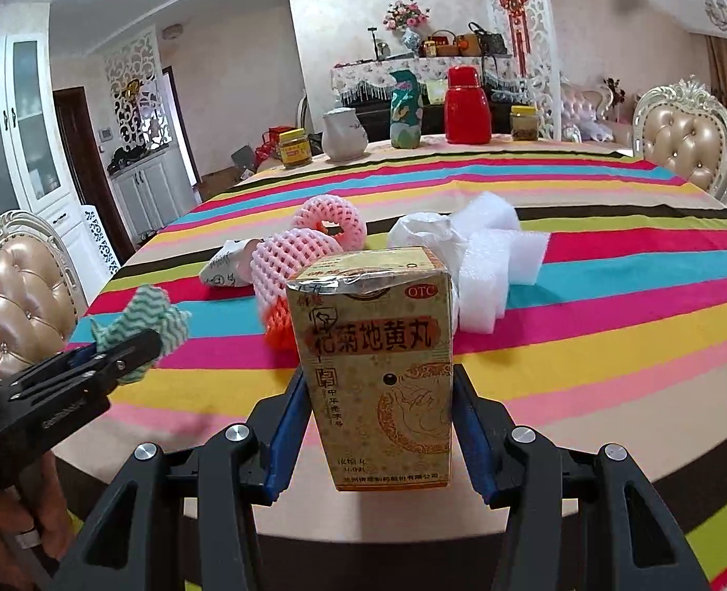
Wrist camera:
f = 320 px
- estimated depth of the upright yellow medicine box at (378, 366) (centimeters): 10.2
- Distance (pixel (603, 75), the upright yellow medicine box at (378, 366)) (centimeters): 414.6
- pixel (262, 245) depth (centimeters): 25.6
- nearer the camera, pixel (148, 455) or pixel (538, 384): pixel (148, 455)
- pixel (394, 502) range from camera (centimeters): 14.3
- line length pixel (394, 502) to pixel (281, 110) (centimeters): 394.4
